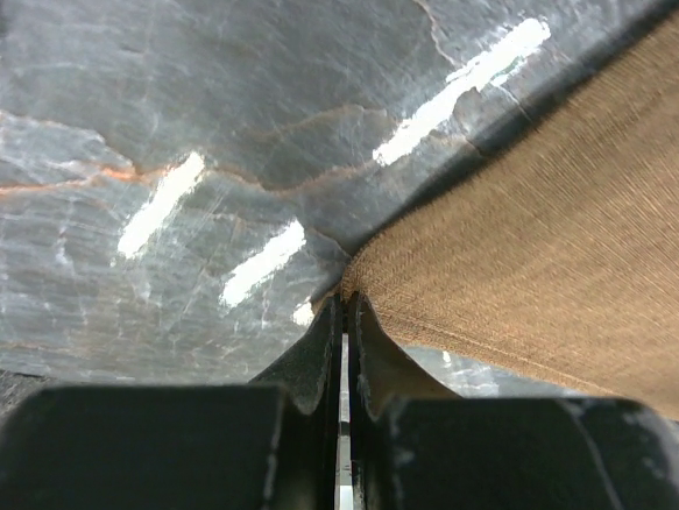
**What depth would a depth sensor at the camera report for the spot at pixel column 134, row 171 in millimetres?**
approximately 107 millimetres

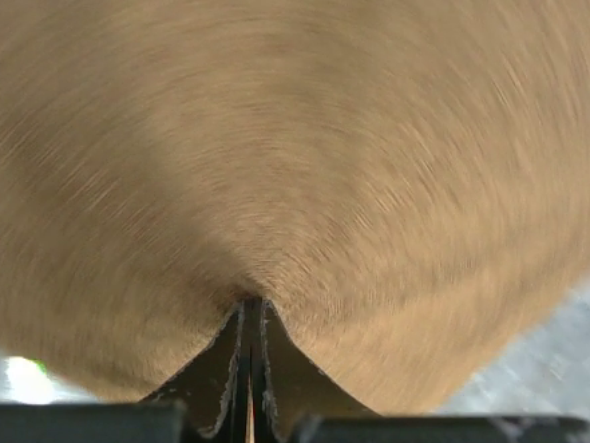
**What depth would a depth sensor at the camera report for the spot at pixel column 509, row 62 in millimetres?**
approximately 146 millimetres

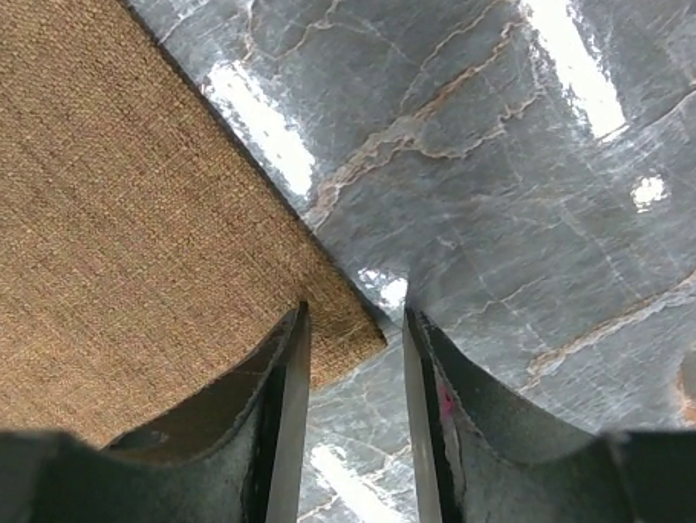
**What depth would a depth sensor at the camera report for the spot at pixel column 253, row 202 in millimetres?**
approximately 141 millimetres

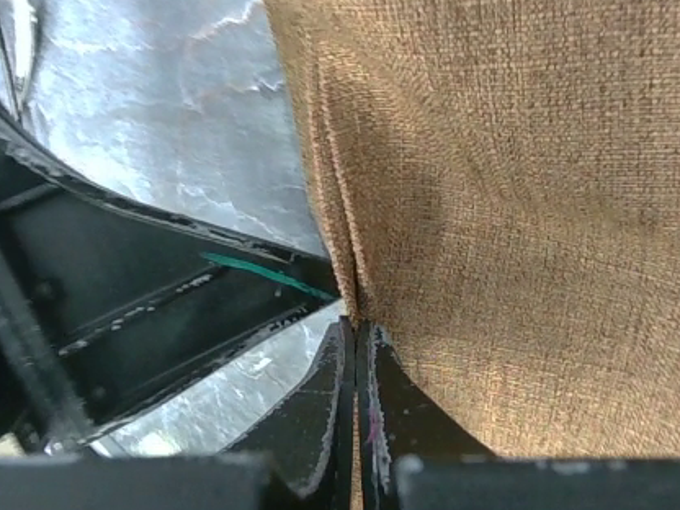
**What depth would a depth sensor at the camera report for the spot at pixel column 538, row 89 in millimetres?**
approximately 128 millimetres

